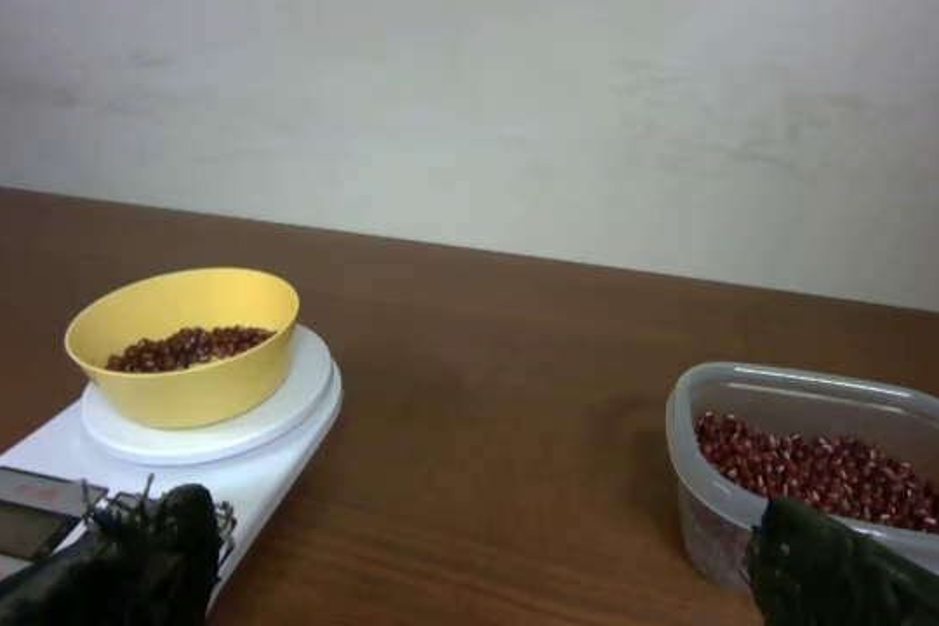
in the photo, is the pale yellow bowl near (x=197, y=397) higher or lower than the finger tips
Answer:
In the photo, the pale yellow bowl near (x=197, y=397) appears higher than the finger tips.
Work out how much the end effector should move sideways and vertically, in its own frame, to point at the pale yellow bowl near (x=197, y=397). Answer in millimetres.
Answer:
You'd move 154 millimetres left and 90 millimetres down.
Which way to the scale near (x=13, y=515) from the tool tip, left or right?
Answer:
The answer is left.
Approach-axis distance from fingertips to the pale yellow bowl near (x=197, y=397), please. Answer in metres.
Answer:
0.173 metres or so.
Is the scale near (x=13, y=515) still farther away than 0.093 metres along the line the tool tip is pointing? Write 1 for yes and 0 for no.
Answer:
1
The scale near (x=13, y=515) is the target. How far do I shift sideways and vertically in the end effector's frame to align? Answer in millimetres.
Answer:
Move the gripper 236 millimetres left and 133 millimetres down.
